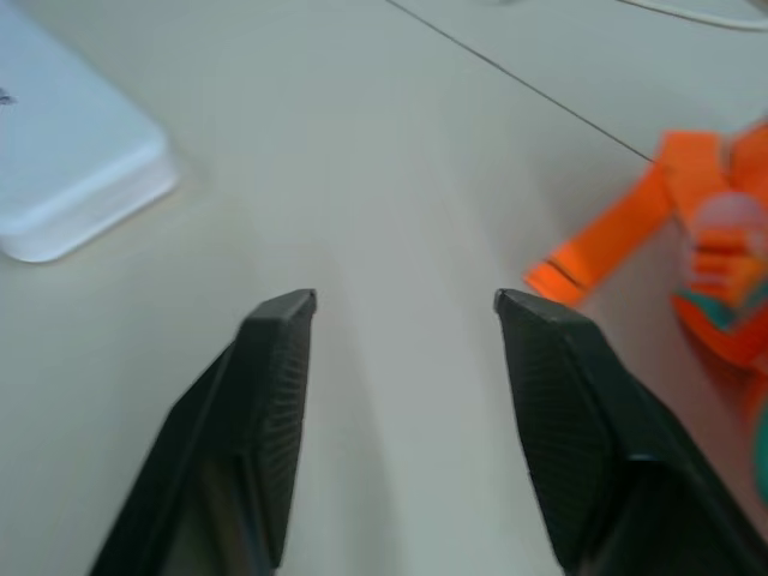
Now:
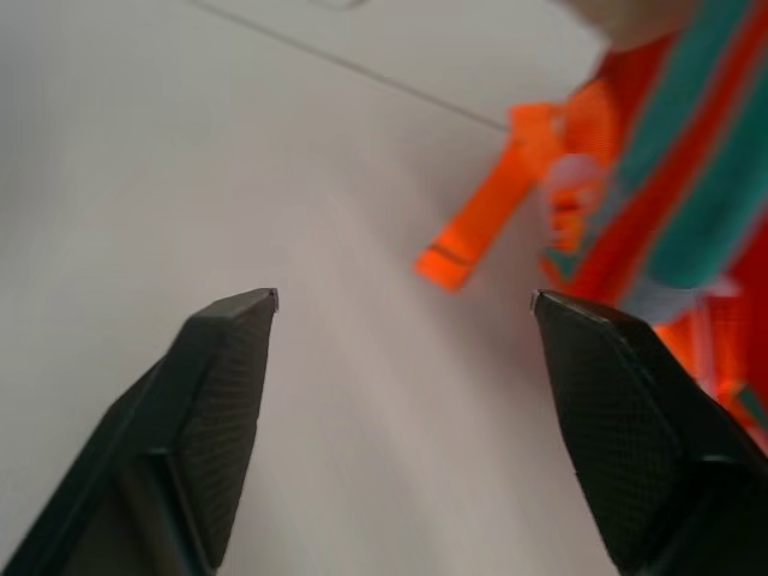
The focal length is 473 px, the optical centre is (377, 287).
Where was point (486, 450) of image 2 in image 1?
hidden
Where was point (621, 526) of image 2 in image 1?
on the gripper
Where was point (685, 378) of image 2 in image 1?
on the gripper
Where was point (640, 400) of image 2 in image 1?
on the gripper
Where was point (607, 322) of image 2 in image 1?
on the gripper
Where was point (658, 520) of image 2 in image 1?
on the gripper
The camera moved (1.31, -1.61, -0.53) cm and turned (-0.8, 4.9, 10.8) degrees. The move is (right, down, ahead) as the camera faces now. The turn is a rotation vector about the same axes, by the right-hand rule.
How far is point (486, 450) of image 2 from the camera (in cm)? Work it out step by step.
Match in image 1: hidden, so can't triangulate
Depth ≈ 18.8 cm
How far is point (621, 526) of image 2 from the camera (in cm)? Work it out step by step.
Match in image 1: it moves with the camera, so can't triangulate
Depth ≈ 6.7 cm
